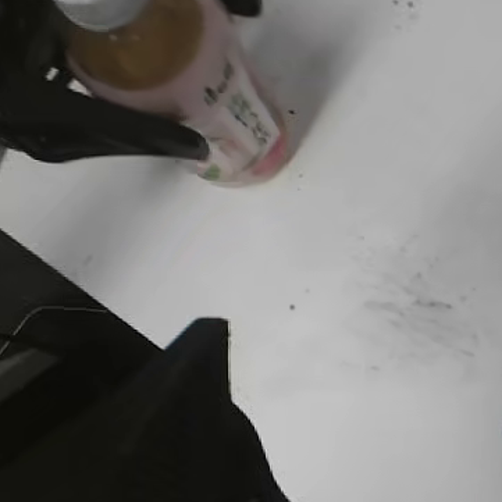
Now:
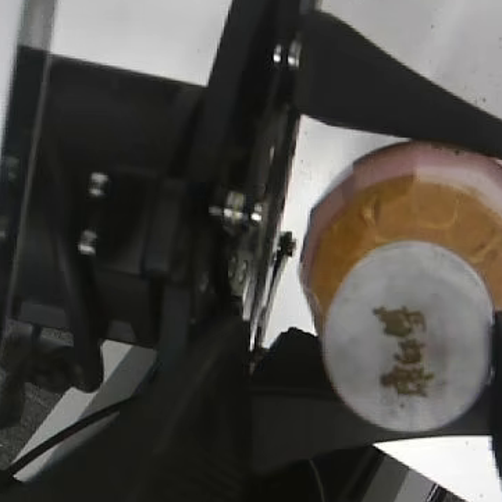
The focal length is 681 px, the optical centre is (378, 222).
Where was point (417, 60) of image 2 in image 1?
hidden
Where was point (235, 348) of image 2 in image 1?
on the gripper
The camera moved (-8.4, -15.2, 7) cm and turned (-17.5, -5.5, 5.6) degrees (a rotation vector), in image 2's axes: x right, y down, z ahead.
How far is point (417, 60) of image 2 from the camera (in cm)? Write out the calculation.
In image 1: hidden, so can't triangulate
Estimated depth ≈ 30.7 cm
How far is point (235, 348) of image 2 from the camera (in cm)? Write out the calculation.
In image 1: it moves with the camera, so can't triangulate
Estimated depth ≈ 10.6 cm
